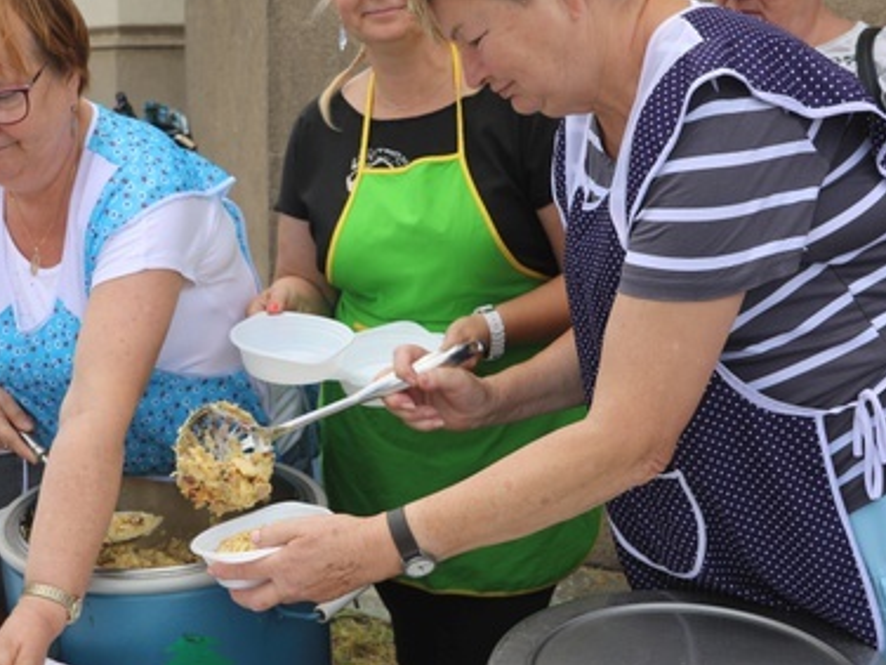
What is the Euclidean distance between the serving spoon at (255, 437) and point (128, 307)? Round it.
0.2 m
Straight-line distance, point (531, 64) to point (854, 300)?
[A] 0.2 m [B] 0.4 m
B
How far into the scene is point (128, 307), counting from the camera?
[A] 1.6 m [B] 1.0 m [C] 2.5 m [D] 4.1 m
A
